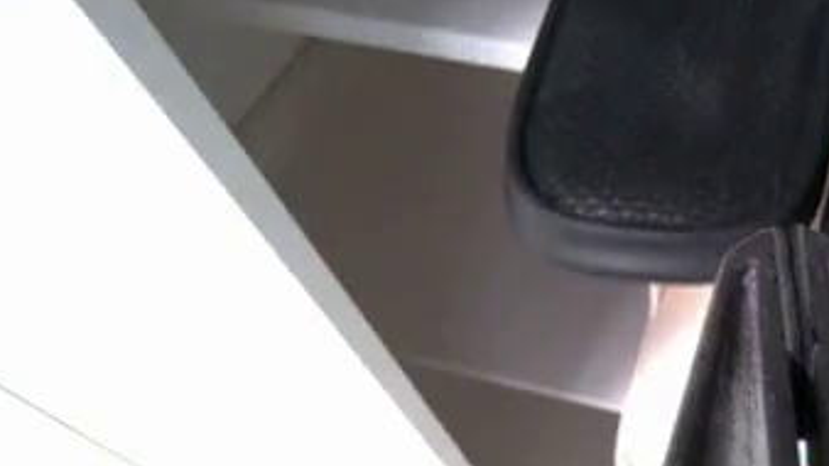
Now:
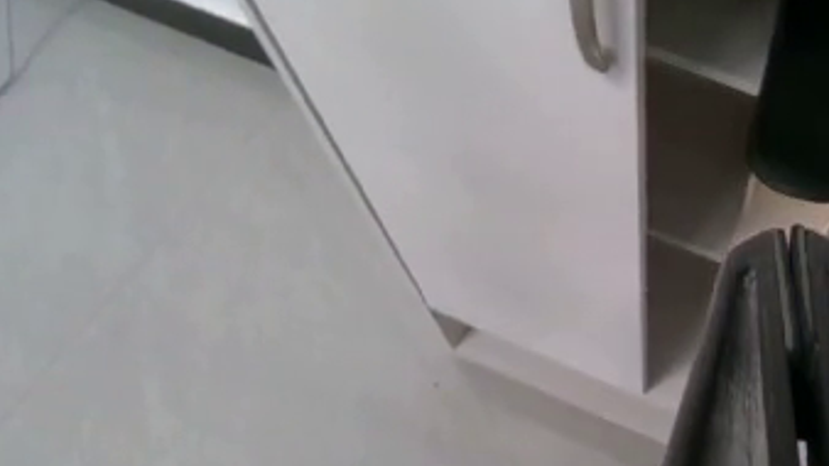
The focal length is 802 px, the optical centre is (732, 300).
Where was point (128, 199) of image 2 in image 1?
out of view
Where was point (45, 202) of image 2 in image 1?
out of view
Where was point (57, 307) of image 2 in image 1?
out of view
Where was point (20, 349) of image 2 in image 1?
out of view
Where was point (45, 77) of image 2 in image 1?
out of view
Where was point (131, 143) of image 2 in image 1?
out of view
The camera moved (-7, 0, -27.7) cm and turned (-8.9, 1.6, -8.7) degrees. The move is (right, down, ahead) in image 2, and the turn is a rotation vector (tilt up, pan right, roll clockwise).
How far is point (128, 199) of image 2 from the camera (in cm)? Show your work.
Same point in image 1: out of view, so can't triangulate
Depth by eye ≈ 115.9 cm
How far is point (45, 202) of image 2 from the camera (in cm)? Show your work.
Same point in image 1: out of view, so can't triangulate
Depth by eye ≈ 116.1 cm
